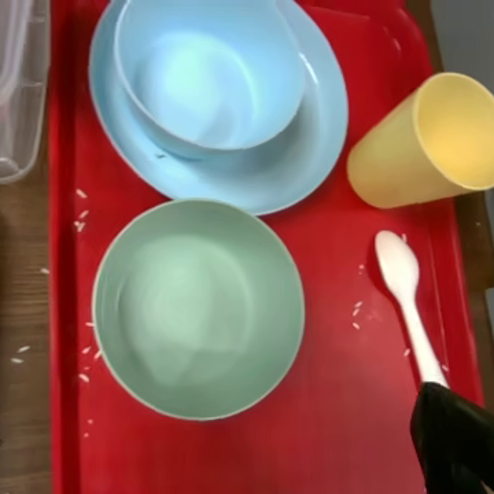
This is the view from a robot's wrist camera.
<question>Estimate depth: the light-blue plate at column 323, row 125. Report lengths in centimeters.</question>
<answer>about 32.7 cm</answer>
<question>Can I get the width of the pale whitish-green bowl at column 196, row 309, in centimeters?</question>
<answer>about 11.8 cm</answer>
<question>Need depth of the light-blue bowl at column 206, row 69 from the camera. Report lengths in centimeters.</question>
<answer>about 31.7 cm</answer>
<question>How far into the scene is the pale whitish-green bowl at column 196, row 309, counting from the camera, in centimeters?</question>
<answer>about 28.4 cm</answer>
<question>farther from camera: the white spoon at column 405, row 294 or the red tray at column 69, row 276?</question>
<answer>the white spoon</answer>
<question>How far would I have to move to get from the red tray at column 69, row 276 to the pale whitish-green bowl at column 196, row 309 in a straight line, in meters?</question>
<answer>about 0.081 m</answer>
